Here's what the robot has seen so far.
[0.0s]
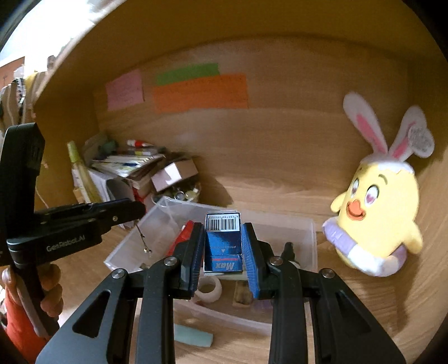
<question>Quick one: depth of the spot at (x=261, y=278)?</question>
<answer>6.9 centimetres</answer>
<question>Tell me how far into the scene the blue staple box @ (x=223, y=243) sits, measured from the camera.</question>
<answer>11.2 centimetres</answer>
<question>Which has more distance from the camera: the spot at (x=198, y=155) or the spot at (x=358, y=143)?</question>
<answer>The spot at (x=198, y=155)</answer>
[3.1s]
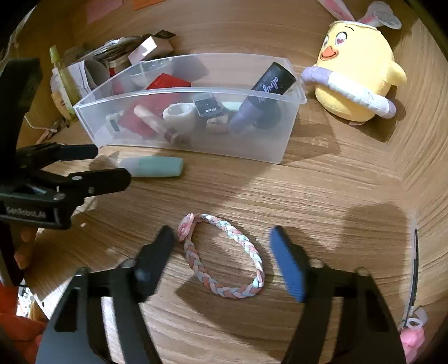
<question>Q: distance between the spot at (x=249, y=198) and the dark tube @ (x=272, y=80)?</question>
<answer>10.4 centimetres</answer>
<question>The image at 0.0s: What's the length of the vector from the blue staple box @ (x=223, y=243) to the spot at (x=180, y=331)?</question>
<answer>16.2 centimetres</answer>
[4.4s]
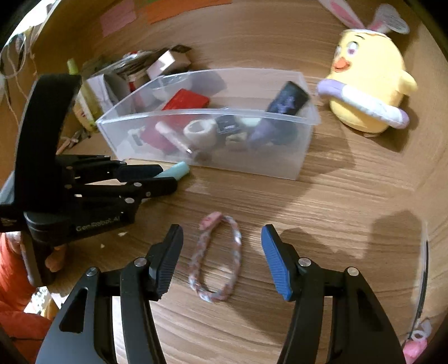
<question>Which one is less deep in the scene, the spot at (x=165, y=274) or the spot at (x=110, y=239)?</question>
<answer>The spot at (x=165, y=274)</answer>
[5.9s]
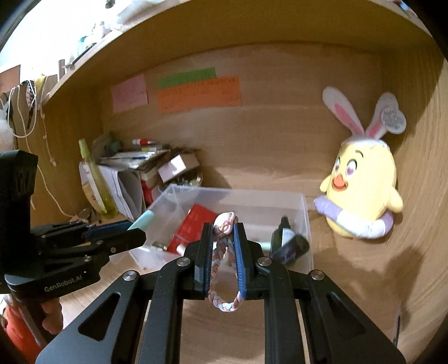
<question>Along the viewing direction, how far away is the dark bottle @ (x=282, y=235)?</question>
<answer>24.3 centimetres</answer>
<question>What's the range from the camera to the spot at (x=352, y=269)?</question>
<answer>19.8 centimetres</answer>
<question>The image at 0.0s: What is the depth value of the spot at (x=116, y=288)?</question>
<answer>5.5 centimetres</answer>
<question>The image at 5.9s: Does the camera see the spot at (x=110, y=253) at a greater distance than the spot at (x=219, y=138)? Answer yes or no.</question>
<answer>No</answer>
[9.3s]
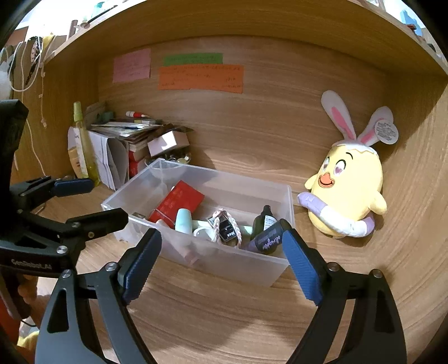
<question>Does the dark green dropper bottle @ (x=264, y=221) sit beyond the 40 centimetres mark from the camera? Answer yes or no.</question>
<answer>No</answer>
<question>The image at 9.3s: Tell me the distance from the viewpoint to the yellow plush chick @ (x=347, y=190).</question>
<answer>21.9 centimetres</answer>
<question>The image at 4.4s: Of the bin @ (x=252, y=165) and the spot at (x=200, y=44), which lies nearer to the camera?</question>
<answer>The bin @ (x=252, y=165)</answer>
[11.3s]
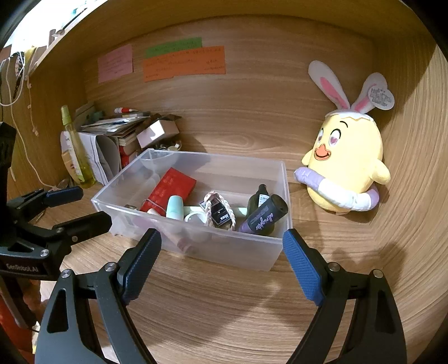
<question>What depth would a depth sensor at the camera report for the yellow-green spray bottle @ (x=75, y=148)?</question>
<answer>29.6 centimetres</answer>
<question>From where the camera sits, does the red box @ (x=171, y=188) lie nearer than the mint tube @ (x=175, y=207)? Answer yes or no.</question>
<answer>No</answer>
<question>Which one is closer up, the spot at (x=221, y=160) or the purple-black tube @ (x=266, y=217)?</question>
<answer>The purple-black tube @ (x=266, y=217)</answer>
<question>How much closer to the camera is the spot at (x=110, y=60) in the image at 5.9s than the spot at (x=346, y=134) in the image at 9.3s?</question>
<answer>7.3 centimetres</answer>
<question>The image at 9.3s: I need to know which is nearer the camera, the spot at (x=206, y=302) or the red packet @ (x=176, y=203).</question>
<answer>The spot at (x=206, y=302)</answer>
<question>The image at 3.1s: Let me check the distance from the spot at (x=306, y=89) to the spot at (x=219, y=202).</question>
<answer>27.4 centimetres</answer>
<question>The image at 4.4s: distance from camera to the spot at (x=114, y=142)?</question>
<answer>20.9 centimetres</answer>
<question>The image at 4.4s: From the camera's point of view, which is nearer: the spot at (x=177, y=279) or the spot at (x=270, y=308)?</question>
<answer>The spot at (x=270, y=308)</answer>
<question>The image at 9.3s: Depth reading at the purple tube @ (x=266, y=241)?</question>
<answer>19.6 centimetres</answer>
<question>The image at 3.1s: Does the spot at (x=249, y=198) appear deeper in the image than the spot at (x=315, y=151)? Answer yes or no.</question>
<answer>No</answer>
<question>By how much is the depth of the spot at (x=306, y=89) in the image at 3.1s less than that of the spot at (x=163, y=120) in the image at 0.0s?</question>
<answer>9.8 centimetres</answer>
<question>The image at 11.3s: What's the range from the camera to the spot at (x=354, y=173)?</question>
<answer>19.3 centimetres</answer>
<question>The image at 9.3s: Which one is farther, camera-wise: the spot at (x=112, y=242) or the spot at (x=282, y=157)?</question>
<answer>The spot at (x=282, y=157)</answer>
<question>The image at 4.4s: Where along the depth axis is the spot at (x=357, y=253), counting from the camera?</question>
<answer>10.7 centimetres</answer>
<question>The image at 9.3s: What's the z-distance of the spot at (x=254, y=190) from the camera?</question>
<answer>31.1 centimetres</answer>
